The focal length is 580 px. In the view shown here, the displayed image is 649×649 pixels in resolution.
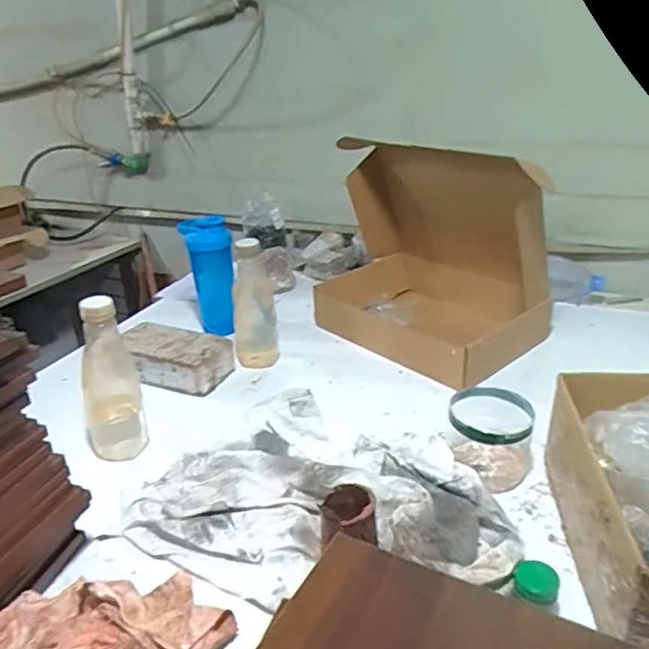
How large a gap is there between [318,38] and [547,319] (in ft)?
2.562

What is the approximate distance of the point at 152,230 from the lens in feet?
6.796

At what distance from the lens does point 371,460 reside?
75.1 cm

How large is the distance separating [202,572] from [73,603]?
0.138m

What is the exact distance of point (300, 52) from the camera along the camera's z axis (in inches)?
51.16

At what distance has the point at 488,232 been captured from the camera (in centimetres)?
100.2

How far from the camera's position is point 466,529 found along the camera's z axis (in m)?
0.634

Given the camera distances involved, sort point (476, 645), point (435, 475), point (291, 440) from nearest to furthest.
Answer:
point (476, 645) → point (435, 475) → point (291, 440)

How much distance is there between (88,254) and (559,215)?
1564 mm

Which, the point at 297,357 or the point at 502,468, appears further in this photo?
the point at 297,357

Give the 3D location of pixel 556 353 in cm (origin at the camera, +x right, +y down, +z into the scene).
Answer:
(41.8, 5.2, 104.2)

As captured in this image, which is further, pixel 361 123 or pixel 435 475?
pixel 361 123

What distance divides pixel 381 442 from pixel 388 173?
541 mm

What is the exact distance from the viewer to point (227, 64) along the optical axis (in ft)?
4.211

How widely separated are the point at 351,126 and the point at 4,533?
1190mm

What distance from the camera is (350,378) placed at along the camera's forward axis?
100.5 cm

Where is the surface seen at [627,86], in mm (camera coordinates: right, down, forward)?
(754, -592, 1439)

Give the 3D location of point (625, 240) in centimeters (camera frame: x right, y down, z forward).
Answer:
(62.1, -17.3, 119.3)

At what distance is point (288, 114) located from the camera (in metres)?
1.436

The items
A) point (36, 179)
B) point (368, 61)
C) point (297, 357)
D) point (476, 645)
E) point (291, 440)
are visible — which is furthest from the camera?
point (36, 179)

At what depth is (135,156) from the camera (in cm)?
176.7

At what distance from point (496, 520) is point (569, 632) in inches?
7.32
